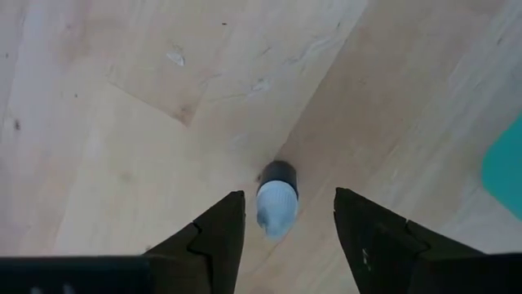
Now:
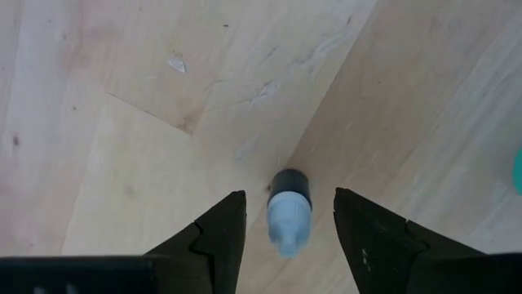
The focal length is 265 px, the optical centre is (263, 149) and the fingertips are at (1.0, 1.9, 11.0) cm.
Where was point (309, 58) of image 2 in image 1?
[301, 58]
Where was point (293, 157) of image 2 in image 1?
[282, 149]
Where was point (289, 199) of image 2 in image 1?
[277, 188]
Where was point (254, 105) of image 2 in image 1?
[247, 100]
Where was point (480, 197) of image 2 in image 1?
[453, 192]
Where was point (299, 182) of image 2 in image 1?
[287, 173]
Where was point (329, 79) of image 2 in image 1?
[318, 78]
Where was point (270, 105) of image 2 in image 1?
[263, 100]
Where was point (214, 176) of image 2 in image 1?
[207, 167]
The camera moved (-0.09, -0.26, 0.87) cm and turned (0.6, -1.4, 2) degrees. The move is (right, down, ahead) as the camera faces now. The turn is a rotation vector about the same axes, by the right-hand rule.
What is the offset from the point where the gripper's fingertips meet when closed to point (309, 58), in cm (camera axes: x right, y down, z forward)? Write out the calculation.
Same point in image 1: (301, 58)
Lens distortion: small
Without the rotation = (301, 58) rotated by (-0.6, 1.4, -2) degrees = (304, 59)
Shift in x = 304 - 309 = -5 px, too small to triangulate
Depth by eye ≈ 11.8 cm
Right of the camera = (x - centre x) · depth / focal length = (309 - 263) · 11.8 / 265 = 2.0 cm
Down from the camera = (y - centre y) · depth / focal length = (58 - 149) · 11.8 / 265 = -4.1 cm
From the fingertips = (right, down, depth) - fingertips = (2.0, -4.1, 11.8) - (1.0, 1.9, 11.0) = (1.0, -6.0, 0.8) cm
Between the fingers? no
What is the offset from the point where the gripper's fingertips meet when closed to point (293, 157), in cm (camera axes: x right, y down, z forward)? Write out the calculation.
Same point in image 1: (282, 149)
Lens distortion: small
Without the rotation = (282, 149) rotated by (-0.6, 1.4, -2) degrees = (289, 151)
Shift in y = 151 - 157 = -6 px, too small to triangulate
Depth by eye ≈ 13.2 cm
Right of the camera = (x - centre x) · depth / focal length = (293 - 263) · 13.2 / 265 = 1.5 cm
Down from the camera = (y - centre y) · depth / focal length = (157 - 149) · 13.2 / 265 = 0.4 cm
From the fingertips = (right, down, depth) - fingertips = (1.5, 0.4, 13.2) - (1.0, 1.9, 11.0) = (0.5, -1.5, 2.2) cm
Between the fingers? no
